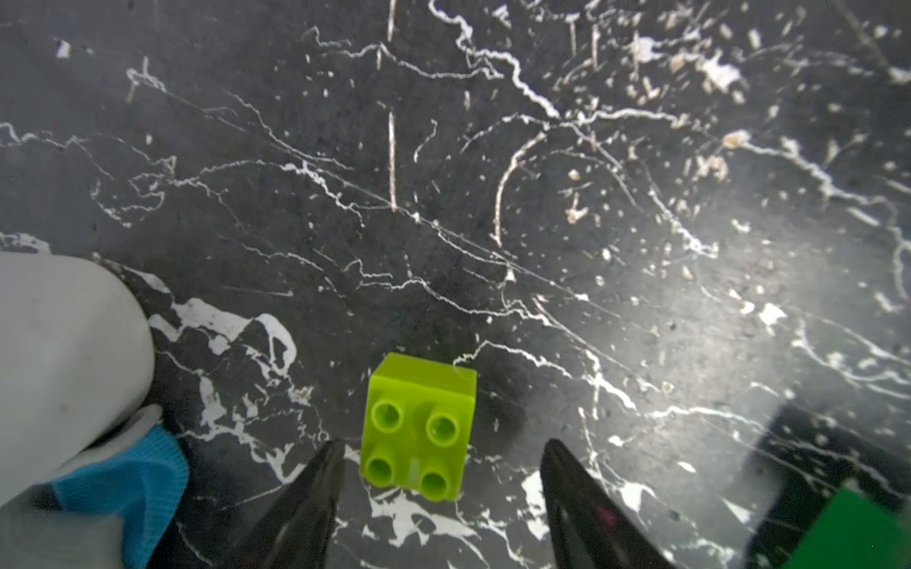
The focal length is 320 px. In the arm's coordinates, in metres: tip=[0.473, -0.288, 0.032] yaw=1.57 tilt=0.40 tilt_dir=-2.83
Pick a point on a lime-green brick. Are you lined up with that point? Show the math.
Lime-green brick: pixel (418, 429)
Going straight down, the gripper lands at: (446, 459)
Gap right in the image ≈ -0.007 m
Gap up in the image ≈ 0.011 m
Image right, in the arm's axes = (cos(yaw), sin(yaw)) = (cos(1.57), sin(1.57)) = (0.001, 1.000)
Image up, in the arm's axes = (-sin(yaw), cos(yaw)) = (-1.000, 0.001)
Move = gap right × image right + gap up × image up = -0.007 × (0.001, 1.000) + 0.011 × (-1.000, 0.001) = (-0.011, -0.007) m
Target = tip + move = (0.473, -0.288) + (-0.011, -0.007) = (0.462, -0.295) m
Length of the move = √((-0.011)² + (-0.007)²) = 0.013 m
Lined up (within 0.02 m)? 0.013 < 0.02, so yes
